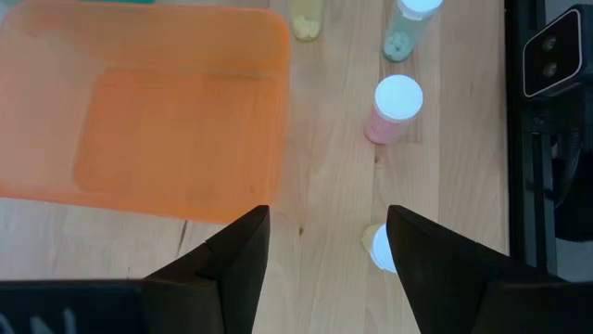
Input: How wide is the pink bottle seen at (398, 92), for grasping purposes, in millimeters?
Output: 23 mm.
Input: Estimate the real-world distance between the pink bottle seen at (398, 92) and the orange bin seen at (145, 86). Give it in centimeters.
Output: 20.4 cm.
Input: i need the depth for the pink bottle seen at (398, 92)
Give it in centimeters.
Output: 16.8 cm.
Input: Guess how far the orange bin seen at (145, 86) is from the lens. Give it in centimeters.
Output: 25.0 cm.
